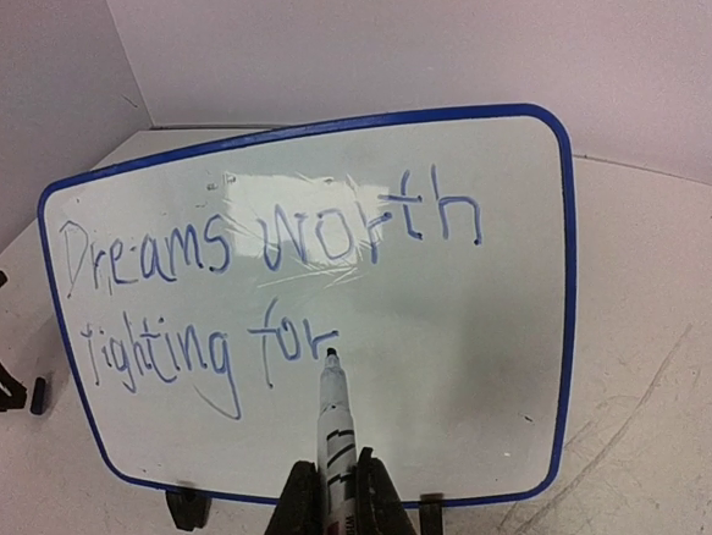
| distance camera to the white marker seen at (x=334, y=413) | 10.7 centimetres. |
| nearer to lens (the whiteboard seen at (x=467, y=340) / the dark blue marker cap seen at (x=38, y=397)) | The whiteboard. |
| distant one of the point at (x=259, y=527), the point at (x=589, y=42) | The point at (x=589, y=42). |
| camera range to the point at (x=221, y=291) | 20.0 centimetres. |
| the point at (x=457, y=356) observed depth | 19.6 centimetres. |
